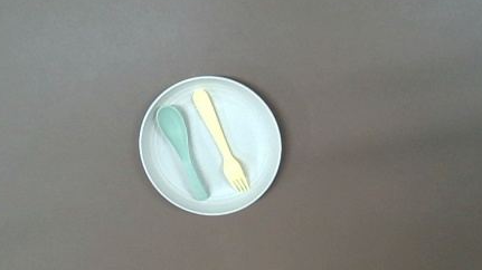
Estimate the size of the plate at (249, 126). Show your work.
Physical size ≈ 20.0 cm
Opposite edges: (139, 145), (281, 145)
Size in pixels = 281 − 139 = 142 px
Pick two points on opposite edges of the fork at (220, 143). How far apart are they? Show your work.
Physical size ≈ 15.6 cm
Opposite edges: (197, 91), (242, 191)
Size in pixels = √((242 − 197)² + (191 − 91)²) = 110 px
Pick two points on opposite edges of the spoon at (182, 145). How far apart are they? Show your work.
Physical size ≈ 14.3 cm
Opposite edges: (163, 106), (207, 196)
Size in pixels = √((207 − 163)² + (196 − 106)²) = 100 px
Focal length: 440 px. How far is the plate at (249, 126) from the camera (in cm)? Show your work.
Depth = focal length × physical size ÷ size in pixels = 440 × 20.0 ÷ 142 = 62.0 cm
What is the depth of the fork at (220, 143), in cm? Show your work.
Depth = focal length × physical size ÷ size in pixels = 440 × 15.6 ÷ 110 = 62.4 cm
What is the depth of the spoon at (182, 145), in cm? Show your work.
Depth = focal length × physical size ÷ size in pixels = 440 × 14.3 ÷ 100 = 62.9 cm
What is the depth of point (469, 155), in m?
0.61
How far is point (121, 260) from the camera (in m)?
0.67
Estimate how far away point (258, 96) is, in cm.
59.3
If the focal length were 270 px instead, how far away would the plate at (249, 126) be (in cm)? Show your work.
Depth = focal length × physical size ÷ size in pixels = 270 × 20.0 ÷ 142 = 38.0 cm
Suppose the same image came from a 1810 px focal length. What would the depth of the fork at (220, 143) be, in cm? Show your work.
Depth = focal length × physical size ÷ size in pixels = 1810 × 15.6 ÷ 110 = 256.7 cm
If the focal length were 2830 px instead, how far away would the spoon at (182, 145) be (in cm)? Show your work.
Depth = focal length × physical size ÷ size in pixels = 2830 × 14.3 ÷ 100 = 404.7 cm
